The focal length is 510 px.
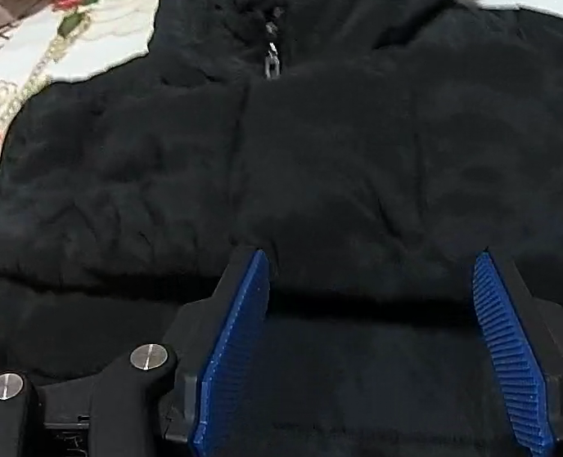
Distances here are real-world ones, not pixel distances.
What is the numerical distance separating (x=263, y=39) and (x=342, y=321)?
0.216 metres

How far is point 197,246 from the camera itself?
242 mm

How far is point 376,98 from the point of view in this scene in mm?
239

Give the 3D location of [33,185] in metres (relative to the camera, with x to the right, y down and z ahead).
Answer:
(-0.185, -0.023, 0.342)

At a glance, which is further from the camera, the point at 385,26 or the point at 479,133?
the point at 385,26

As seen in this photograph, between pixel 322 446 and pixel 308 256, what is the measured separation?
0.295 ft

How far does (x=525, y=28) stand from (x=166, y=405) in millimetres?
315

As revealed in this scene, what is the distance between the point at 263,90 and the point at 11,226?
22.0 cm

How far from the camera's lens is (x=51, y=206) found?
0.320 m

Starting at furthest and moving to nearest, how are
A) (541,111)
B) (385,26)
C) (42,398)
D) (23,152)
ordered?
1. (23,152)
2. (385,26)
3. (541,111)
4. (42,398)

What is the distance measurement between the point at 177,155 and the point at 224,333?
192 millimetres

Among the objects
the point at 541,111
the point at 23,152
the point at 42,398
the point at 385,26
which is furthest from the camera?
the point at 23,152

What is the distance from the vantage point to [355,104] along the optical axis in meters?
0.241

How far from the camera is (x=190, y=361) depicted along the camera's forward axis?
0.268ft

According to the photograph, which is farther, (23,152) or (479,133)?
(23,152)

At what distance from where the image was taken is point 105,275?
0.287 meters

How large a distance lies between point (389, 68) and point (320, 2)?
12.9 cm

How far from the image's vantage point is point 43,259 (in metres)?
0.313

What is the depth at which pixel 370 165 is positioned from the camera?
0.753ft

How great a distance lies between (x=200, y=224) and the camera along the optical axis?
0.245 metres

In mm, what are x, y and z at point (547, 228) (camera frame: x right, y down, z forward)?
(114, 3, 199)

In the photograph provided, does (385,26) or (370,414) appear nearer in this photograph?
(370,414)

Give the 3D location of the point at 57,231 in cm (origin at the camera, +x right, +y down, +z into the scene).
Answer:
(-14.6, 0.7, 30.7)
